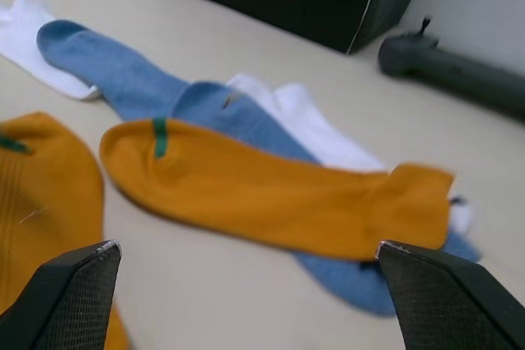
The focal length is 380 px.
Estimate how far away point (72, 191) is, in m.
0.217
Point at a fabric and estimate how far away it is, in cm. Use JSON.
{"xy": [136, 87], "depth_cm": 30.1}
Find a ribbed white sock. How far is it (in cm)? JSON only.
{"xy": [290, 105], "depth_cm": 31.6}
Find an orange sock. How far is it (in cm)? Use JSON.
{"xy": [192, 175], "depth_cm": 24.0}
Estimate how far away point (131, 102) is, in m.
0.293
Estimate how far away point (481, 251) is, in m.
0.237
